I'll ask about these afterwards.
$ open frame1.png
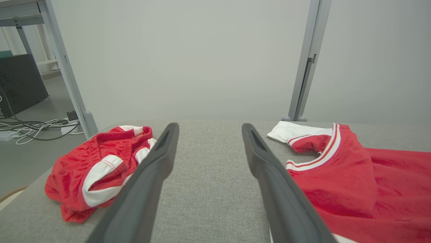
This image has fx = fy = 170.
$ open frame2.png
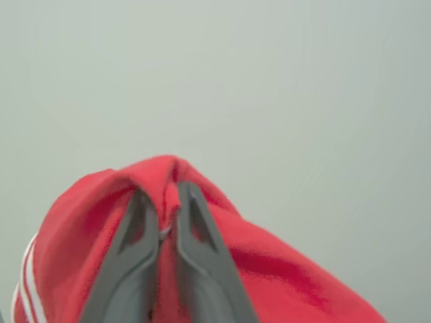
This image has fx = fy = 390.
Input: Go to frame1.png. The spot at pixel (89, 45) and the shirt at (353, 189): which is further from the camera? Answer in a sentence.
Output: The spot at pixel (89, 45) is farther.
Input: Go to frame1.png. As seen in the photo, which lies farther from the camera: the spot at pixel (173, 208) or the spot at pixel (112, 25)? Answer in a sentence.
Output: The spot at pixel (112, 25) is further.
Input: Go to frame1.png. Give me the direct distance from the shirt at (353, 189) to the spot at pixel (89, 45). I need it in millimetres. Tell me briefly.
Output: roughly 913 millimetres
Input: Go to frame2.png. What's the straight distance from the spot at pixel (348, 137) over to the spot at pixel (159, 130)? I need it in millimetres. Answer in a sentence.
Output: That's roughly 244 millimetres.
